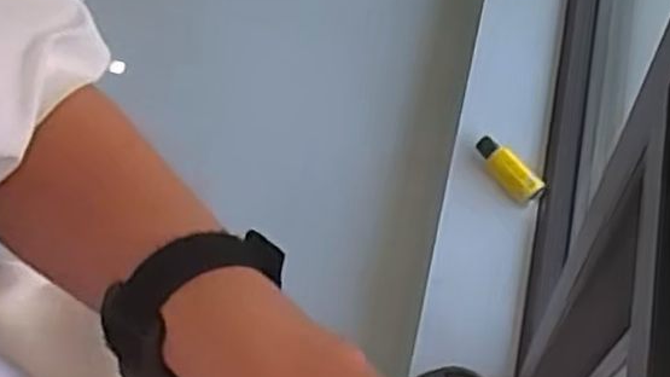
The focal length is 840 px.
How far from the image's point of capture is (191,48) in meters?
2.834

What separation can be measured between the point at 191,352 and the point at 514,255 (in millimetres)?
1122

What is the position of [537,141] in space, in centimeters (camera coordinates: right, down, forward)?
(47.3, -10.9, 191.8)

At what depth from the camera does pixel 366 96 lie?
260.9 cm

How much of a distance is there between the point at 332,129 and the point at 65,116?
229.5cm

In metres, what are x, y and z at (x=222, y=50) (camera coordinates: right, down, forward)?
(-0.337, -0.434, 2.750)

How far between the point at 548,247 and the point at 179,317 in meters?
1.563

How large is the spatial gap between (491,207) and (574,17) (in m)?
0.590

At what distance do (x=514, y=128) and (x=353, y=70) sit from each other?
0.766 m

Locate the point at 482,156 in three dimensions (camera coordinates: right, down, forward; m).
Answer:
(0.247, -0.054, 1.394)

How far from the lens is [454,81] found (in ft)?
7.724

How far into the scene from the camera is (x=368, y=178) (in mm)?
2701

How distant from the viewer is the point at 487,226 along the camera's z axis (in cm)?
141.6

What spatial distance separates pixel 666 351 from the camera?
446 mm

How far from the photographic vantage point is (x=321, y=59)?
261.5cm

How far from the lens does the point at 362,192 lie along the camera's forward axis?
8.920ft

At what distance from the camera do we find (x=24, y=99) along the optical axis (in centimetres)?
38.9

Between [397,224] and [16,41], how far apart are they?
2.287 m
